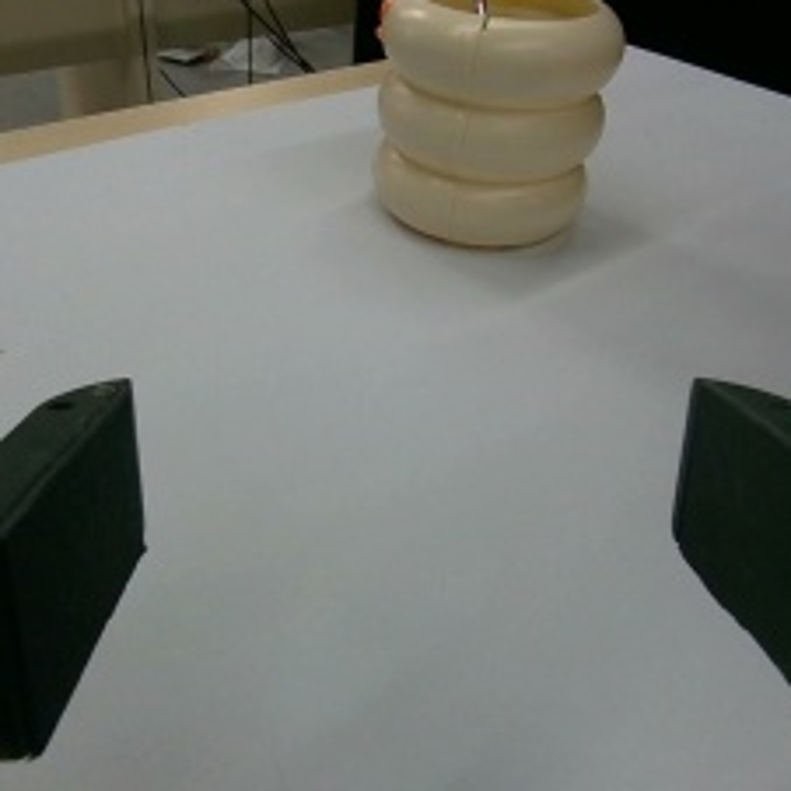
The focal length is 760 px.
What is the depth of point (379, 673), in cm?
18.8
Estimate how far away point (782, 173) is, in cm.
44.3
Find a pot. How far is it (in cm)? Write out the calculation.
Pixel: (502, 110)
Endpoints: (380, 87), (599, 133)
Apparent span = √((599 - 380)² + (133 - 87)²) = 224 px
Real span ≈ 9.8 cm
Depth = focal length × real span / apparent span = 760 × 9.8 / 224 = 33.3 cm
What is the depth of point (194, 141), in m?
0.436
